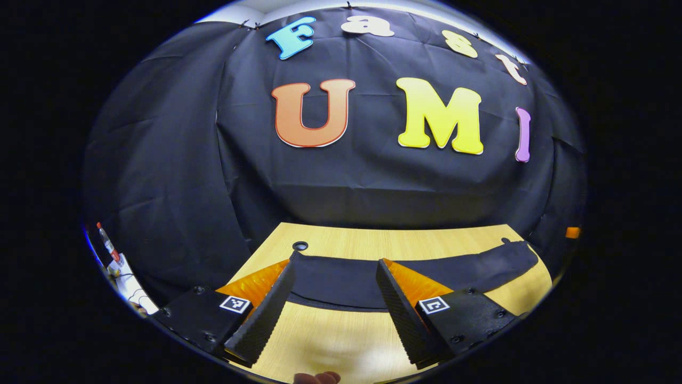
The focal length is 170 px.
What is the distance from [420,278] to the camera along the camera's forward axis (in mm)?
100

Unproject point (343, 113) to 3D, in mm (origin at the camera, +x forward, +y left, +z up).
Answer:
(519, -14, 319)

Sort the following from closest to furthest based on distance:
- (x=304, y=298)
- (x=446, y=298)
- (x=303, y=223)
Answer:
1. (x=446, y=298)
2. (x=304, y=298)
3. (x=303, y=223)

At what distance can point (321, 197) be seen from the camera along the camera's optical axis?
62.3 centimetres

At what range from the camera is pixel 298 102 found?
521mm

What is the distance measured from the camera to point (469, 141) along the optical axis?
0.472m

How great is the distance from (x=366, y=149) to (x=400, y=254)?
1.351ft

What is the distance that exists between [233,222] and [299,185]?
42.0 cm

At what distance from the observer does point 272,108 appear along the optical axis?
54.9 cm

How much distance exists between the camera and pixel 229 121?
559 mm

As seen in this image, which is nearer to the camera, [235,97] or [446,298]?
[446,298]

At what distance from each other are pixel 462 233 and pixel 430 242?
0.619 feet

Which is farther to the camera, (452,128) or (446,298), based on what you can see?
(452,128)

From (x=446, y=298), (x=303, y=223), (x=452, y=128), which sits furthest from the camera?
(x=303, y=223)

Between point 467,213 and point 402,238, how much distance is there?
32.5cm

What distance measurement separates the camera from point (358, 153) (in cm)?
55.6

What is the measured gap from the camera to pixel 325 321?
28.7cm

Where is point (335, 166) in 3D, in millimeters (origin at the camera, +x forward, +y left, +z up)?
(581, 15, 115)

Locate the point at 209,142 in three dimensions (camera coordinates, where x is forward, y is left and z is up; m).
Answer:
(0.558, 0.576, 0.268)

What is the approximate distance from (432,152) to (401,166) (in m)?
0.129

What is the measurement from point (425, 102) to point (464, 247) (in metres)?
0.608

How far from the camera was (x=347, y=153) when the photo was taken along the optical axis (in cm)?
56.3
